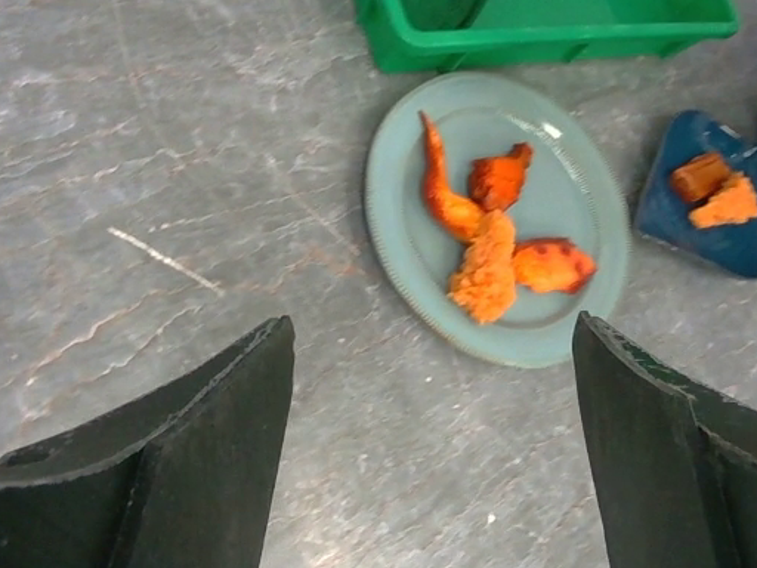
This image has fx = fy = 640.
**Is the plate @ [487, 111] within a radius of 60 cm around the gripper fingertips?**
yes

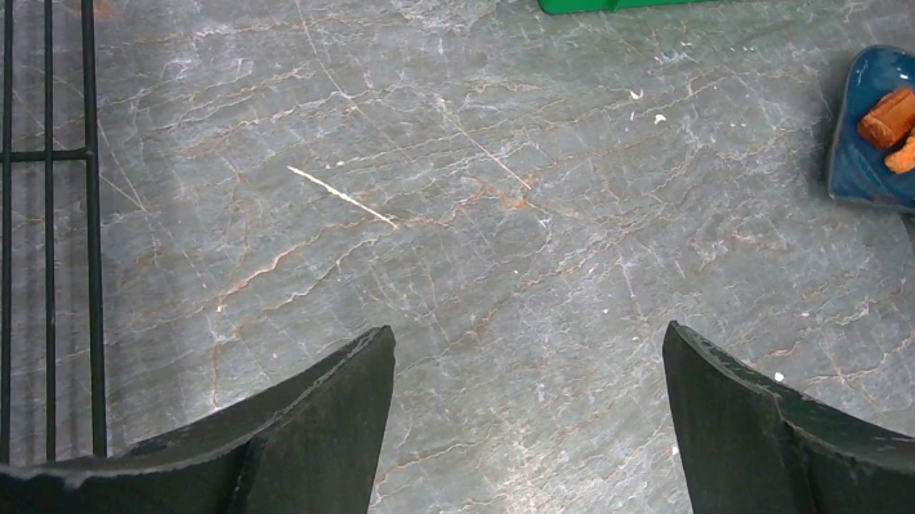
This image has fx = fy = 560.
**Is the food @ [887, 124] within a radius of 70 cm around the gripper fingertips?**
yes

